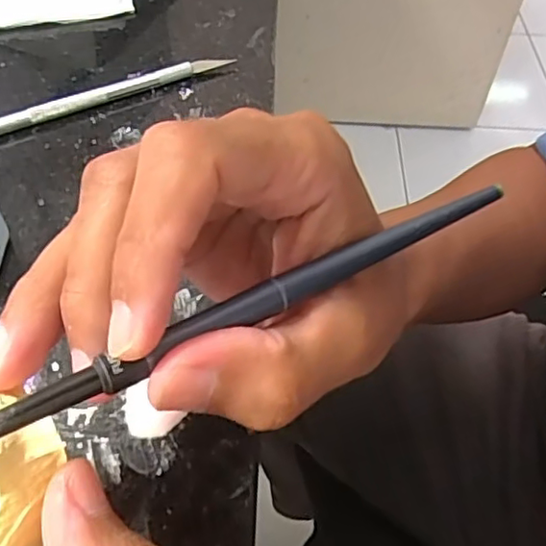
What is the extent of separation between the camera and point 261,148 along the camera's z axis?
138 millimetres

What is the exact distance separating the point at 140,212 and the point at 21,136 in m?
0.20

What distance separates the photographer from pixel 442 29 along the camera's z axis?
1.22 metres

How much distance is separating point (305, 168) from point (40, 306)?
0.07m

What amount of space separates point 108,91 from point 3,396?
0.20 m

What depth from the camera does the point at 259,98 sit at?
12.27 inches

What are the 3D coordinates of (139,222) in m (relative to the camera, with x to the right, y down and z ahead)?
(-0.028, -0.011, 0.124)

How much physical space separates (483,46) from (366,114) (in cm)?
27.6

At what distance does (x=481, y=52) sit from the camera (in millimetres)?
1272

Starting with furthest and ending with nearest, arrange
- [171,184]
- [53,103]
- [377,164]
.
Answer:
1. [377,164]
2. [53,103]
3. [171,184]

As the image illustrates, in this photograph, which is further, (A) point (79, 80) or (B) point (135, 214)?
(A) point (79, 80)

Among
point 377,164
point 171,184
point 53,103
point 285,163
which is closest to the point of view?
point 171,184

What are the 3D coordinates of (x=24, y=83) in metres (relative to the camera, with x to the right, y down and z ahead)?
(-0.134, -0.102, 0.310)

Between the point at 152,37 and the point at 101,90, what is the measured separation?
6.2 centimetres

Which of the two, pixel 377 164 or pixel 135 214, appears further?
pixel 377 164

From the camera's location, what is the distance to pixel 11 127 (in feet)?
0.93

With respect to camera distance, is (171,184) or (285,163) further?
(285,163)

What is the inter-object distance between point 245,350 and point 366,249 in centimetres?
4.9

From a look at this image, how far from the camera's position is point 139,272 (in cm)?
12.3

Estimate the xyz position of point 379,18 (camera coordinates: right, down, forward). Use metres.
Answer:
(0.213, -0.513, 1.191)

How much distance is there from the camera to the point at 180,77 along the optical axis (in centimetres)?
31.3

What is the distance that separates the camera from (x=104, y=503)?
0.13m

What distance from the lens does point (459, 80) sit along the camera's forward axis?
132.2cm
